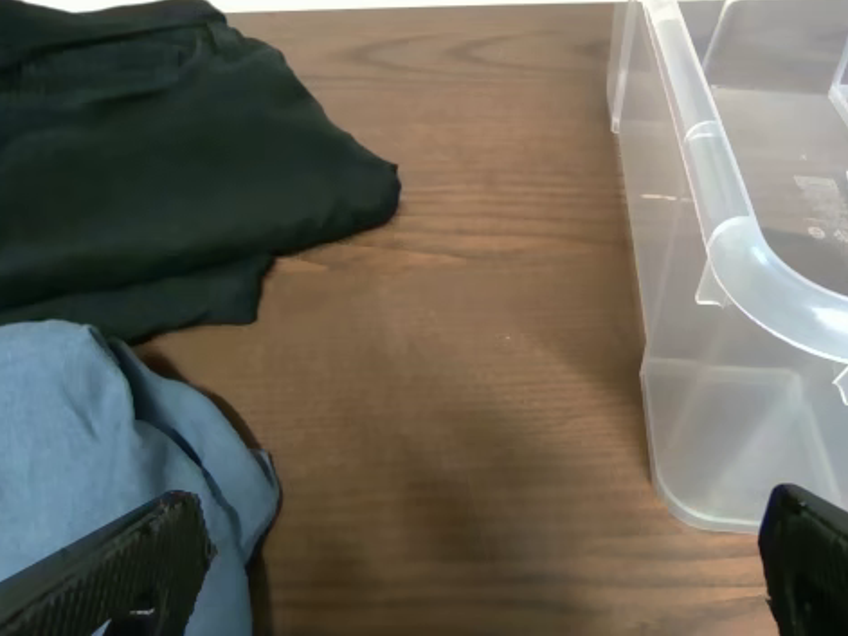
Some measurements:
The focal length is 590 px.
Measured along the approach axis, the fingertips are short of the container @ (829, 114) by 0.36 metres.
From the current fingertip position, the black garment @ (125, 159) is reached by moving 0.17 metres to the left, 0.01 metres up and 0.22 metres forward.
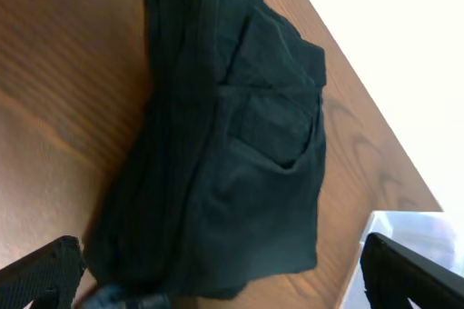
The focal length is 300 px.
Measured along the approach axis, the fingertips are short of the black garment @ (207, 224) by 0.11 metres.
